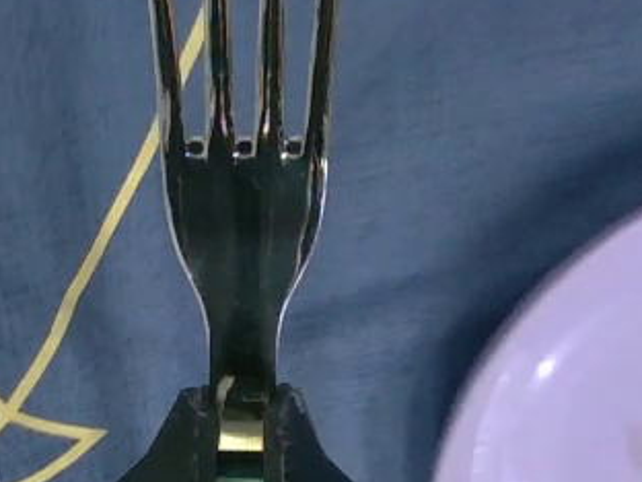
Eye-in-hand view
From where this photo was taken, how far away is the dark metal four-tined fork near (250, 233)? 12 cm
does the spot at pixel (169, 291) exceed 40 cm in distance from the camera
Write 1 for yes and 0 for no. 0
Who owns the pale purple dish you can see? I can't tell from the photo.
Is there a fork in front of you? Yes, there is.
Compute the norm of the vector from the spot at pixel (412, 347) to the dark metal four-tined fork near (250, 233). 12 cm
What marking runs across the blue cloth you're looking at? A yellow line runs across it, with a jagged, angular shape near the lower left.
